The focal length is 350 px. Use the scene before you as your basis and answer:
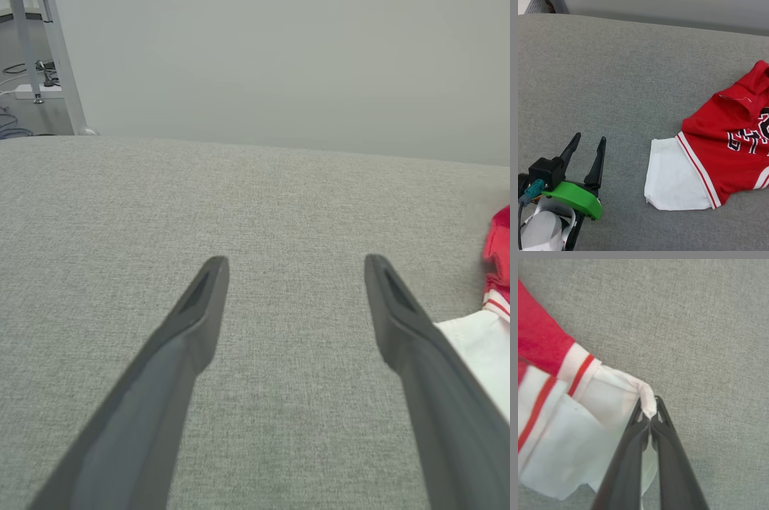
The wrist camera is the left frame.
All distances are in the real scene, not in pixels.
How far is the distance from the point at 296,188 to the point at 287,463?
0.738 ft

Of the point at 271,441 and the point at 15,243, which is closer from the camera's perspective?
the point at 271,441

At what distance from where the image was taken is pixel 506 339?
0.639ft

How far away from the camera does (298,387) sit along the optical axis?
7.03 inches

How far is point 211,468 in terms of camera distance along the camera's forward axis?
15.4cm

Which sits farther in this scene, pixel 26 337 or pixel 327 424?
pixel 26 337

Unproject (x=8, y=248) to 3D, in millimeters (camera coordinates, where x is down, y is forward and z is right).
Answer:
(-5, 248, -169)

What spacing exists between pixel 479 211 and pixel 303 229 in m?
0.17

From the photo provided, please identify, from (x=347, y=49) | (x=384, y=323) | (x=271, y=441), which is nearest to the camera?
(x=384, y=323)

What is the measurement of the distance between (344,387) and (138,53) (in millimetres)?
606

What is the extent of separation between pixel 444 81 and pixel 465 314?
48.8cm

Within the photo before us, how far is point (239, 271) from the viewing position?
234 millimetres

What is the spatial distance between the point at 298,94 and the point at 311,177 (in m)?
0.31

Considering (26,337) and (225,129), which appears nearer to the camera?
(26,337)

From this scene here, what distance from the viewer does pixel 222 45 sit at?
0.54m

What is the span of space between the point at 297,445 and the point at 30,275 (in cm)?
19.1

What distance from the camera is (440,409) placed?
0.196ft

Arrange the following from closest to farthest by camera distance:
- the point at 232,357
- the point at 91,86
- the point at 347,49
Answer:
the point at 232,357 → the point at 347,49 → the point at 91,86

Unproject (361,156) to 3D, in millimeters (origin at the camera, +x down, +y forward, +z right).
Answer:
(-117, 396, 125)

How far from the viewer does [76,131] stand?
67.6cm

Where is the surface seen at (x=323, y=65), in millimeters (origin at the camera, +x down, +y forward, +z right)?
(-308, 542, 112)

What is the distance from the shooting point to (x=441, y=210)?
0.30 metres

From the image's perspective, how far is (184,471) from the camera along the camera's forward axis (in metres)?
0.15
